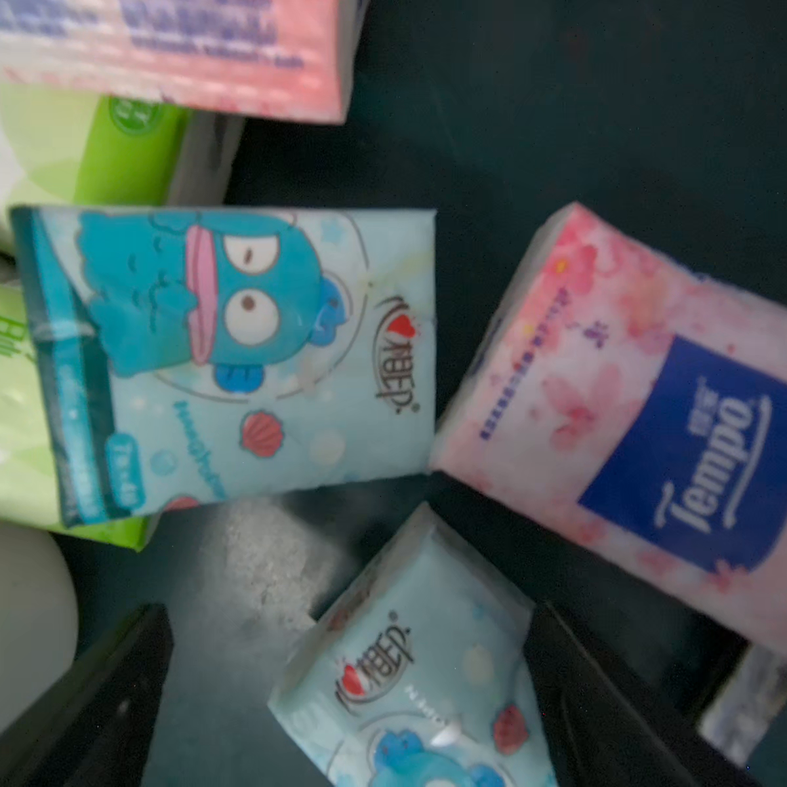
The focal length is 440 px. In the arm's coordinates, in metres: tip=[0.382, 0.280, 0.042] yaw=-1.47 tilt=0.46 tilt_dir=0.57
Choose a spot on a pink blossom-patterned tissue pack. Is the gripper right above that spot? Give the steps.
Pink blossom-patterned tissue pack: pixel (725, 444)
Spot straight below the gripper: (358, 641)
Error right in the picture ≈ 0.063 m
Error up in the picture ≈ 0.044 m
Picture right, in the arm's axes = (cos(yaw), sin(yaw)) = (cos(-1.47), sin(-1.47)) = (0.101, -0.995)
Picture up, in the arm's axes = (-sin(yaw), cos(yaw)) = (0.995, 0.101)
Move = error right · picture right + error up · picture up = 0.063 · (0.101, -0.995) + 0.044 · (0.995, 0.101) = (0.050, -0.058) m
Goal = tip + move = (0.382, 0.280) + (0.050, -0.058) = (0.432, 0.222) m
Distance to move = √(0.050² + (-0.058)²) = 0.077 m
Lined up (within 0.02 m)? 0.077 ≥ 0.02, so no
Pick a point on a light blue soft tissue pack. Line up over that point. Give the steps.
Light blue soft tissue pack: pixel (235, 334)
Spot straight below the gripper: (358, 641)
Error right in the picture ≈ -0.020 m
Error up in the picture ≈ 0.060 m
Picture right, in the arm's axes = (cos(yaw), sin(yaw)) = (cos(-1.47), sin(-1.47)) = (0.101, -0.995)
Picture up, in the arm's axes = (-sin(yaw), cos(yaw)) = (0.995, 0.101)
Move = error right · picture right + error up · picture up = -0.020 · (0.101, -0.995) + 0.060 · (0.995, 0.101) = (0.058, 0.026) m
Goal = tip + move = (0.382, 0.280) + (0.058, 0.026) = (0.440, 0.306) m
Distance to move = √(0.058² + 0.026²) = 0.064 m
Lined up before the move (within 0.02 m)? 0.064 ≥ 0.02, so no
